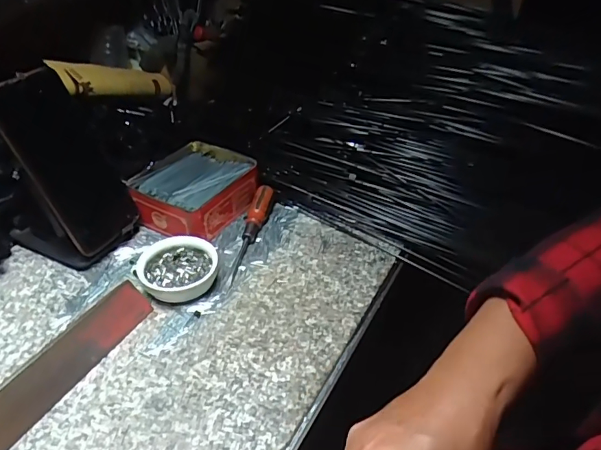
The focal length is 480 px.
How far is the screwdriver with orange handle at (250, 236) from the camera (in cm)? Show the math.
Edge pixels: (269, 186), (227, 289)
Actual size: about 11.6 cm
Size in the image = sqrt((269 - 227)^2 + (289 - 186)^2) = 111 px
Depth = focal length * actual size / size in the image = 480 * 11.6 / 111 = 50.2 cm
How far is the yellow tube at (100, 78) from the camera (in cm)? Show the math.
Edge pixels: (58, 76), (172, 85)
Actual size: about 16.3 cm
Size in the image = sqrt((172 - 58)^2 + (85 - 76)^2) = 114 px
Depth = focal length * actual size / size in the image = 480 * 16.3 / 114 = 68.6 cm
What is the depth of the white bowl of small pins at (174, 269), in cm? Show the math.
Edge pixels: (133, 269), (218, 269)
Actual size: about 7.9 cm
Size in the image = 218 - 133 = 85 px
Depth = focal length * actual size / size in the image = 480 * 7.9 / 85 = 44.6 cm
